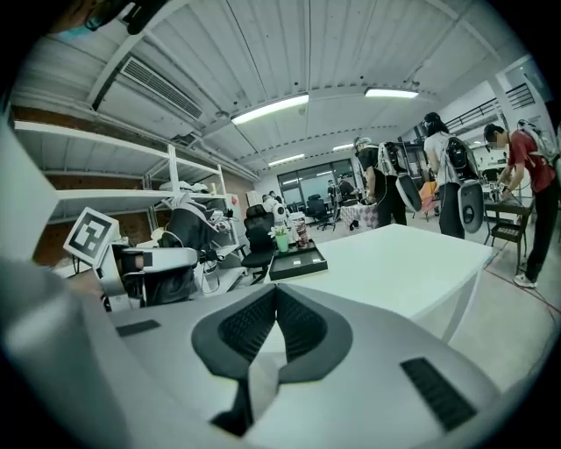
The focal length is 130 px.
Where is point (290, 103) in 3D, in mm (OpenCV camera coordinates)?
(158, -1732, 1553)

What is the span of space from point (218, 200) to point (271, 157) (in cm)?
281.3

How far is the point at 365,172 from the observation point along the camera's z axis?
1.366 metres

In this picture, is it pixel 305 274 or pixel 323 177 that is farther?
pixel 323 177

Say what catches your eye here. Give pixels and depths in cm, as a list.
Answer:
- table (394,262): 36.2 cm

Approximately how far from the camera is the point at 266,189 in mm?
4970

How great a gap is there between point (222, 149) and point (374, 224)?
373.2cm

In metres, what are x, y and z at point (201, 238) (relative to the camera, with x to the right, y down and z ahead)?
(-0.135, 0.030, 0.208)

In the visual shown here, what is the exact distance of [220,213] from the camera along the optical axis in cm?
188.7

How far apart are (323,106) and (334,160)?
2552mm

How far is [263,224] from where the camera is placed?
2.002 m

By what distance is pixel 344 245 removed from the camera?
643mm

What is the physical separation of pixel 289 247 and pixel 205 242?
567mm

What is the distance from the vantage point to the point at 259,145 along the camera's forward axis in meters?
3.414

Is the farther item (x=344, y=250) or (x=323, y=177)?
(x=323, y=177)

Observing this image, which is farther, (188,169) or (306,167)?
(306,167)

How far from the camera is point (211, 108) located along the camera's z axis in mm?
1641

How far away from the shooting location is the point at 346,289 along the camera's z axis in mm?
327
